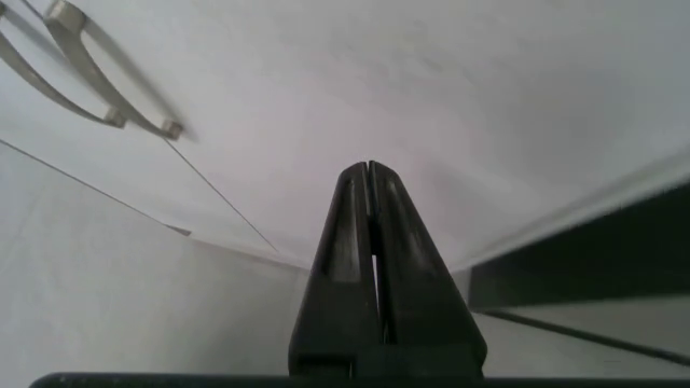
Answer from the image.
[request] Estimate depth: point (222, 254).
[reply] Maybe 85.8 cm.
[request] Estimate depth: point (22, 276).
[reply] Maybe 86.3 cm.
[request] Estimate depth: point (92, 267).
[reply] Maybe 85.8 cm.
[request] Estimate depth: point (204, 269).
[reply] Maybe 83.9 cm.
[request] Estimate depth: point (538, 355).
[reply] Maybe 79.1 cm.
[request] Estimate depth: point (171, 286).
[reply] Maybe 83.3 cm.
